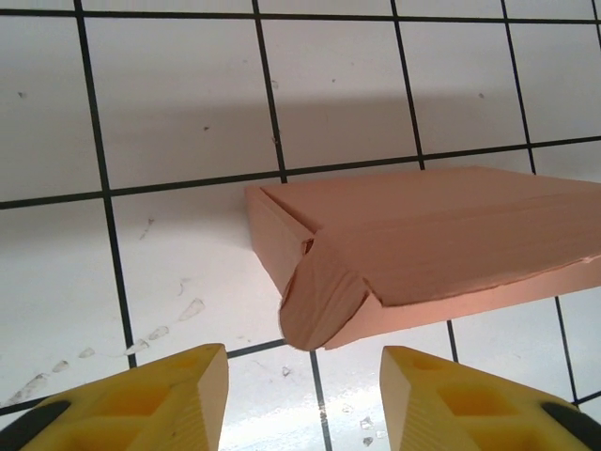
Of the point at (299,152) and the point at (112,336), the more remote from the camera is the point at (299,152).
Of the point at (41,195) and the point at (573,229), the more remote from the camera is the point at (41,195).
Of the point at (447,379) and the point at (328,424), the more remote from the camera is the point at (328,424).
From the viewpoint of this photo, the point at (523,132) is two hundred eighty-six millimetres away.
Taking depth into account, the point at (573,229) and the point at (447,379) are eighty-three millimetres apart.
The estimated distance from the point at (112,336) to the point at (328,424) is one hundred thirty-six millimetres.
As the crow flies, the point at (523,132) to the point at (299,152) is one hundred eighty-four millimetres.
